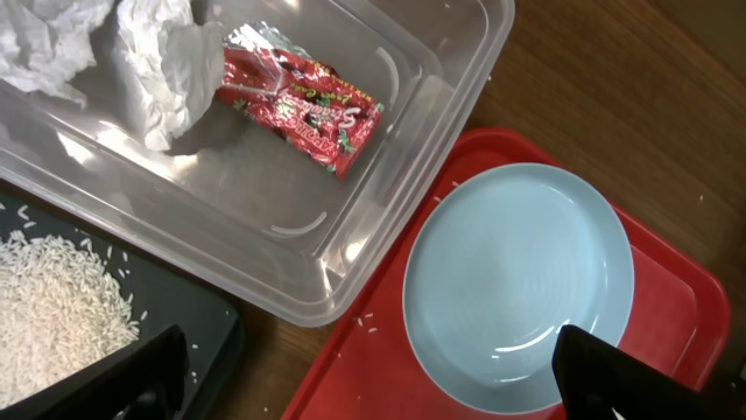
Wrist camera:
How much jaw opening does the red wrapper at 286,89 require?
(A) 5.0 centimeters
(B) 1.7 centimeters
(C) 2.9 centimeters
A
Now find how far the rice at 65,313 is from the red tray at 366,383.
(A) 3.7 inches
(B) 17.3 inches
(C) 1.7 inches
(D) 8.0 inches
D
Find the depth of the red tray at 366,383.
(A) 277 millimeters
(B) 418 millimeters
A
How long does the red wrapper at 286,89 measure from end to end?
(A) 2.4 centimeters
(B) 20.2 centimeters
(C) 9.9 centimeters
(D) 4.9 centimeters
C
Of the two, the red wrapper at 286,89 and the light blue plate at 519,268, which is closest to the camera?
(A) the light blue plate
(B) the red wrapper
B
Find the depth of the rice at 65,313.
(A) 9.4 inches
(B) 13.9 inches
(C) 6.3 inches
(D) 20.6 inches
A
